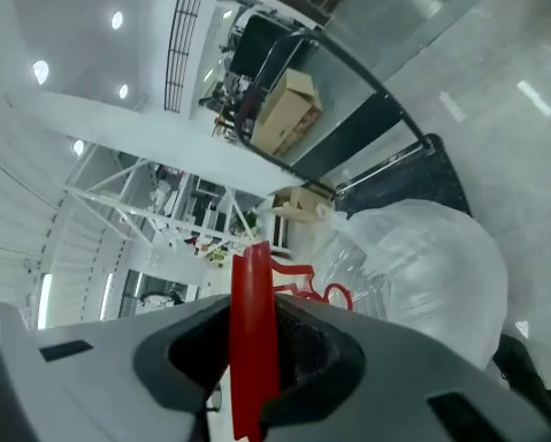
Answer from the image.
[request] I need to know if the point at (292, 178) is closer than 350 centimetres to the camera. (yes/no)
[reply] yes
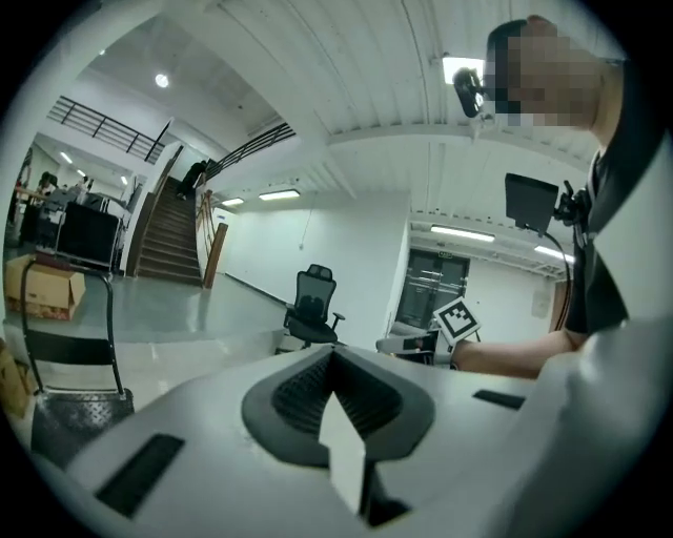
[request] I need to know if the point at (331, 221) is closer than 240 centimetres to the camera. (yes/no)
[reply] no
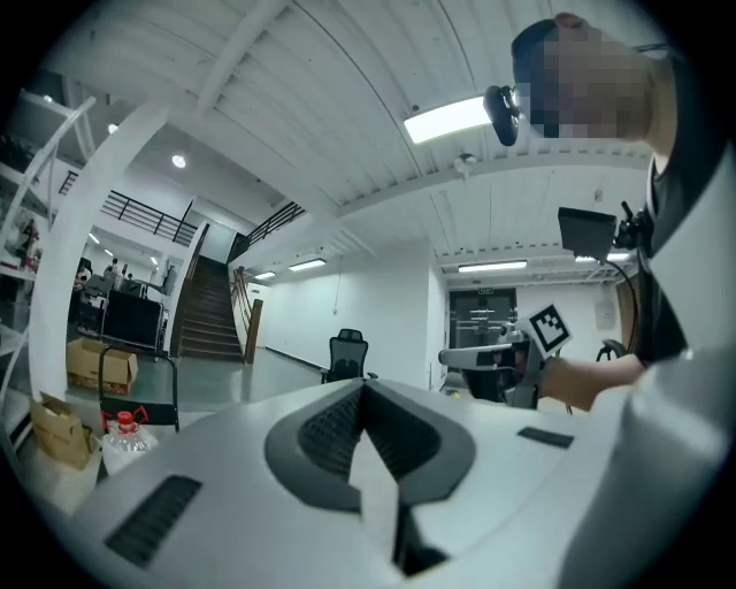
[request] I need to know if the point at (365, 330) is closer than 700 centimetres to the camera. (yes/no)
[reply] yes
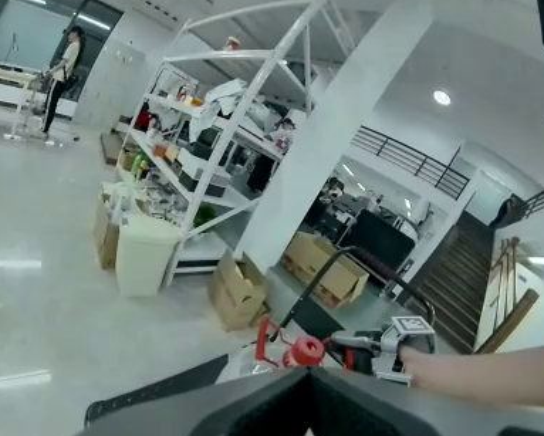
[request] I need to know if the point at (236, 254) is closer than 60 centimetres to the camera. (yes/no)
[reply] no
